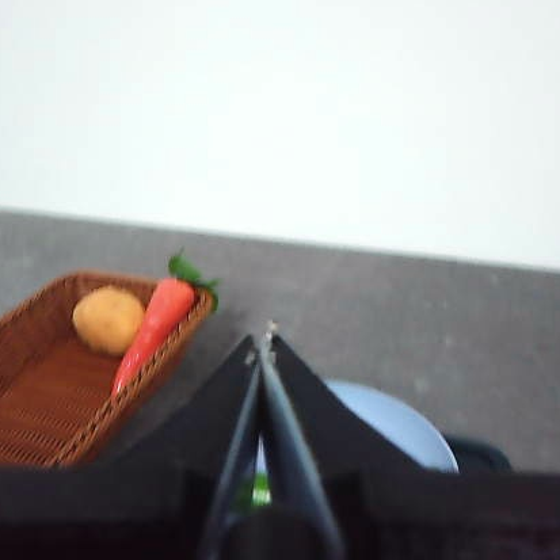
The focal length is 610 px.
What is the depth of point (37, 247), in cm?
89.9
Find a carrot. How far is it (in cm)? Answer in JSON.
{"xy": [171, 303], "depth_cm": 59.3}
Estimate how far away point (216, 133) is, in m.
0.840
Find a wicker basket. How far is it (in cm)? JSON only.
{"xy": [16, 396], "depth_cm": 57.2}
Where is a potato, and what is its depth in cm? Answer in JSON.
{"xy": [107, 316], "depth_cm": 60.2}
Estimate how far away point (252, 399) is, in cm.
10.5
